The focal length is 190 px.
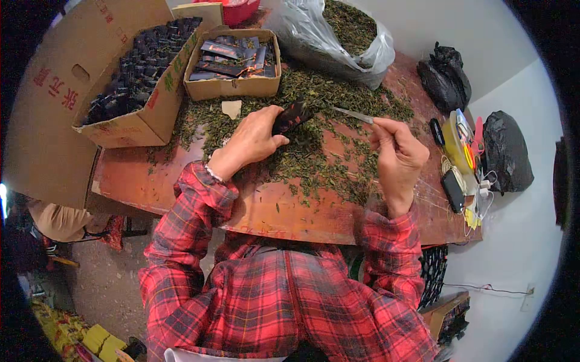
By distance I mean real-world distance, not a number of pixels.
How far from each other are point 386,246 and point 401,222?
0.215 feet

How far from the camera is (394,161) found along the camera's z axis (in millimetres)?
212

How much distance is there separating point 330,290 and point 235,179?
0.276 m

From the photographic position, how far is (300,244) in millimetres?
455

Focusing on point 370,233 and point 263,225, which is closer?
point 370,233

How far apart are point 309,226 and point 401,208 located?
19.3 centimetres

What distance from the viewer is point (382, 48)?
0.340 m

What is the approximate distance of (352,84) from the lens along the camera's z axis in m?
0.413

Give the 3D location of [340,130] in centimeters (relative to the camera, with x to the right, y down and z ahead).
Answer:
(13.8, -13.1, 43.5)

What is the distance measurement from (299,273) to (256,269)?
0.281 ft

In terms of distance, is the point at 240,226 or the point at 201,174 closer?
the point at 201,174

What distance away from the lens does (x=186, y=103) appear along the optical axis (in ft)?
1.197

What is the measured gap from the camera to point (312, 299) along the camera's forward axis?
0.782ft

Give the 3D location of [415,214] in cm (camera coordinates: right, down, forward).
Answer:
(37.5, 9.0, 43.1)

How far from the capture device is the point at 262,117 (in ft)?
0.978

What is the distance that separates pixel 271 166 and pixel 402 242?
298 millimetres

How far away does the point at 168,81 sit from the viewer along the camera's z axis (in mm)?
276

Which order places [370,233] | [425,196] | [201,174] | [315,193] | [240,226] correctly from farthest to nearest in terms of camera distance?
1. [425,196]
2. [315,193]
3. [240,226]
4. [370,233]
5. [201,174]

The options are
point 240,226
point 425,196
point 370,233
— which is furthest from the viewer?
point 425,196

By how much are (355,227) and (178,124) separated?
18.53 inches

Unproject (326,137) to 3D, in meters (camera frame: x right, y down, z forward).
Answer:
(0.099, -0.108, 0.425)

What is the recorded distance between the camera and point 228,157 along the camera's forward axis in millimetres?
278
